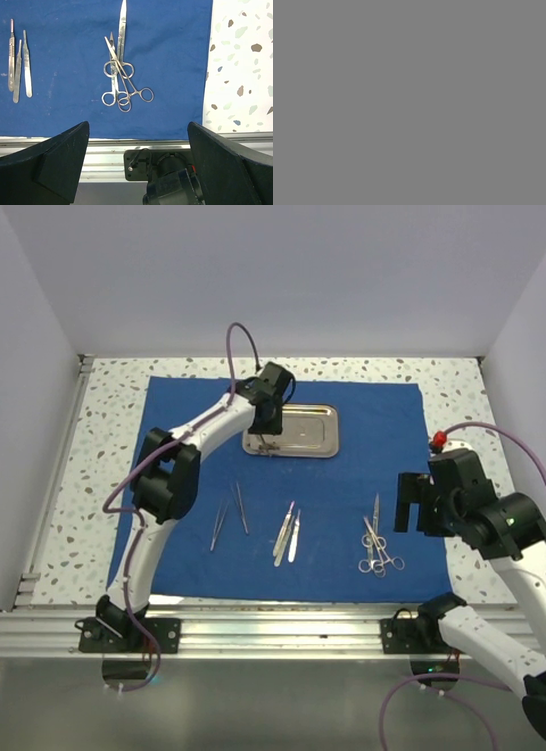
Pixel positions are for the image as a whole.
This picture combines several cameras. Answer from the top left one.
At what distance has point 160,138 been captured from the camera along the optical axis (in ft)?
1.157

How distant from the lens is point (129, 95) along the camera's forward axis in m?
0.343

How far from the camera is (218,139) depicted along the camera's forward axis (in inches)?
3.99

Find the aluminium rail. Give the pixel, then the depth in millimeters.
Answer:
(105, 149), 379 millimeters

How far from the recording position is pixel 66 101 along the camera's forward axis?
1.162 ft

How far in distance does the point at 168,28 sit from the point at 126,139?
22.9 centimetres

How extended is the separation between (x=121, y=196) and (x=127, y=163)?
9.7cm

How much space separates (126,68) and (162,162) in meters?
0.192

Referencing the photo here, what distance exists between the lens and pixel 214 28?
30.8cm

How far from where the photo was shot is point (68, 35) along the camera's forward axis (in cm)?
31.9

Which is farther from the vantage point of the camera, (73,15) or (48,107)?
(48,107)

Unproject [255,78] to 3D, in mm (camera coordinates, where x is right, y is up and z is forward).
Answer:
(222, 46, 323)

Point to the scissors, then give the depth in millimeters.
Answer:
(120, 75), 329 millimeters

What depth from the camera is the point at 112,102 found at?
0.348 meters

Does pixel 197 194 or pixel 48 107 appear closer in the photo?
pixel 197 194

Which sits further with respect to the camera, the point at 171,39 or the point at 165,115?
the point at 165,115

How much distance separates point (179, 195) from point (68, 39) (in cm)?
31.0

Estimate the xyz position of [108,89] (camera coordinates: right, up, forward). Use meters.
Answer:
(-0.053, 0.025, 0.342)

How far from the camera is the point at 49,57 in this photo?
1.090 feet
